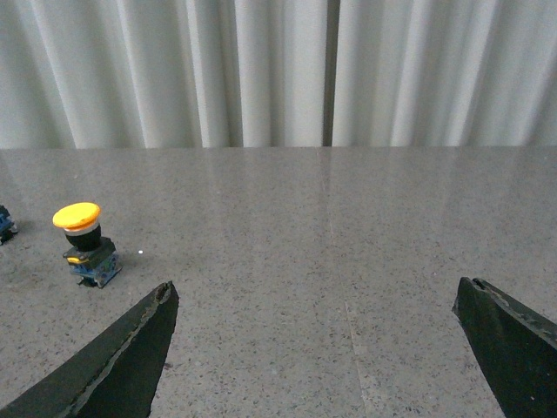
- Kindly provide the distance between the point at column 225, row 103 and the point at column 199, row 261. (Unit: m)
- 0.411 metres
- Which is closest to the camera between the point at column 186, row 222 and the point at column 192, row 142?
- The point at column 186, row 222
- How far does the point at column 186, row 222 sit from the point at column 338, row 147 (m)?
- 0.365 metres
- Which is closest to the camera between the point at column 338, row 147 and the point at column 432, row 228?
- The point at column 432, row 228
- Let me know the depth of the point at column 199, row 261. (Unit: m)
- 0.368 metres
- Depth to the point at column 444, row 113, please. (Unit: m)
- 0.676 metres
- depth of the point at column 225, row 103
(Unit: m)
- 0.679 metres
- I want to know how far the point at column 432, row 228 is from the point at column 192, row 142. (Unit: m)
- 0.519 metres
